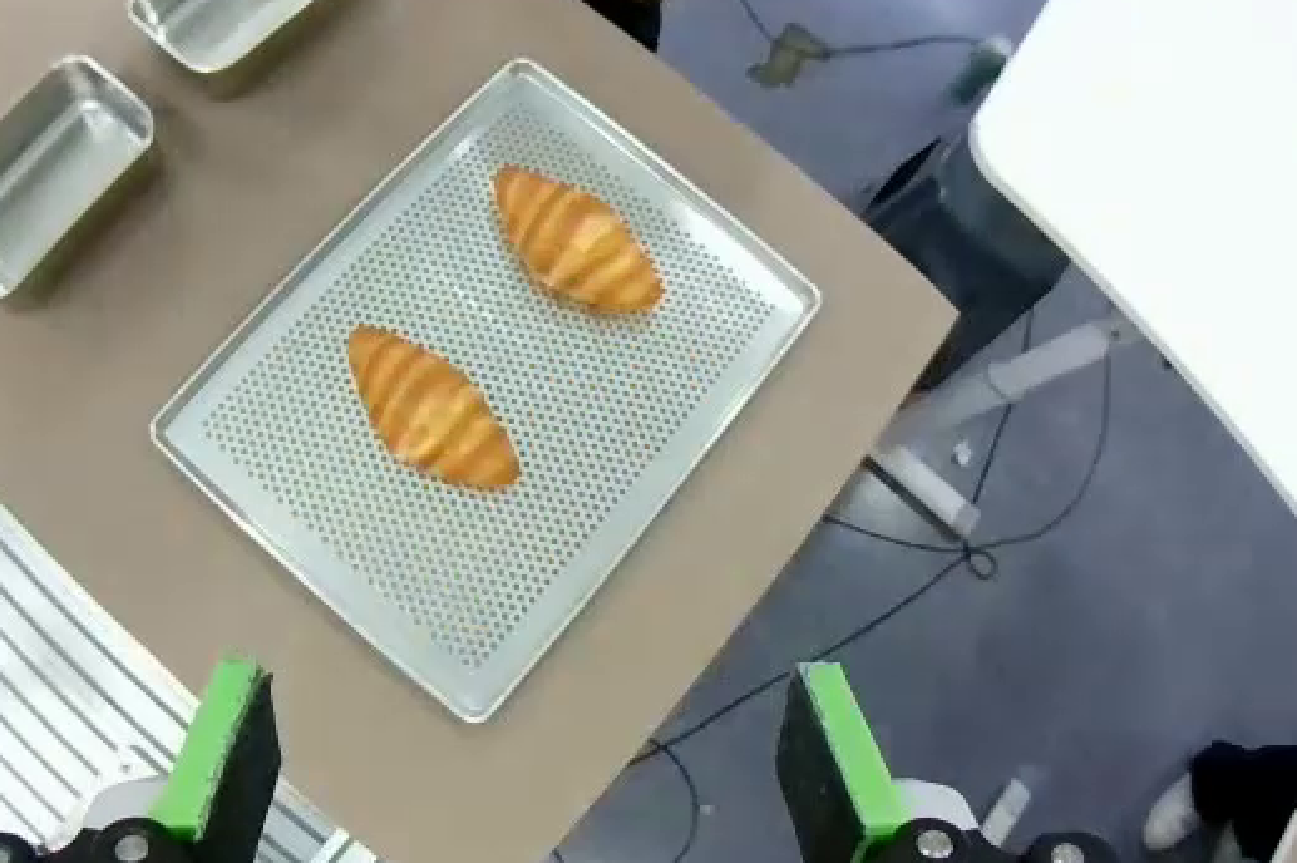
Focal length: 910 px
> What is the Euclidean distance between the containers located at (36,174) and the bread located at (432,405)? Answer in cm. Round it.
39 centimetres
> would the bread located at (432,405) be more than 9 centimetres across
no
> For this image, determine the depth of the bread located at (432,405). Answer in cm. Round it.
58 centimetres
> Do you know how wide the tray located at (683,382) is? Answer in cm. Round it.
41 centimetres
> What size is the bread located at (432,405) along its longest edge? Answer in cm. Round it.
14 centimetres
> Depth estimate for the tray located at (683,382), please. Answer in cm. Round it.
65 centimetres
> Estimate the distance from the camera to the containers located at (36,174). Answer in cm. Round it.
64 centimetres
